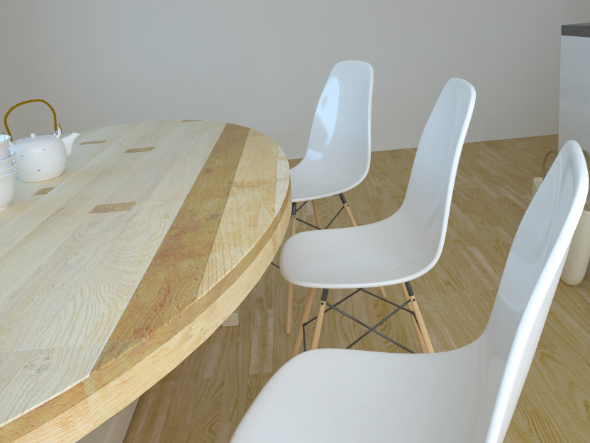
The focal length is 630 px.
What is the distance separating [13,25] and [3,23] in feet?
0.25

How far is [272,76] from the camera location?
15.5ft

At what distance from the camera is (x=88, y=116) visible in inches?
189

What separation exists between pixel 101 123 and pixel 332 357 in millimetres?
4082

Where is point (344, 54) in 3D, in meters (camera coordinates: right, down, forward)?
(0.38, -1.26, 4.68)

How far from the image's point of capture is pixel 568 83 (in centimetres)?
248

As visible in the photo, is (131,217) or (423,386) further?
(131,217)

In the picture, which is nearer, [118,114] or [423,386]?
[423,386]

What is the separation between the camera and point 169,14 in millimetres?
4571

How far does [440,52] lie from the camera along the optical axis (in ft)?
15.4

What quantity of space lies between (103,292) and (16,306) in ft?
0.40

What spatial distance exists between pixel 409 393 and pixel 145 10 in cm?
414

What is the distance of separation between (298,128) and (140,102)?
1.22 meters

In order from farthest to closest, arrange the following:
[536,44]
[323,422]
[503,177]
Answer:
[536,44]
[503,177]
[323,422]

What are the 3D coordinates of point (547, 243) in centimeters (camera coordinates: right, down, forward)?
(35, 3, 86)

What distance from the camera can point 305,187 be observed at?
242 cm

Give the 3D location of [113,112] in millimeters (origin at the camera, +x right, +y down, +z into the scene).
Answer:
(-1389, -835, 4792)

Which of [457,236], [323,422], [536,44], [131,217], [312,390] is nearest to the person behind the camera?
[323,422]

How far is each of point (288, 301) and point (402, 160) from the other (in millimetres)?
2524

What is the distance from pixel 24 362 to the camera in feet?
2.47

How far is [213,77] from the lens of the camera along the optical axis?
15.5 ft

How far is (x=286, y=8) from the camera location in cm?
457

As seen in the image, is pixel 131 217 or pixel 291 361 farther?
pixel 131 217
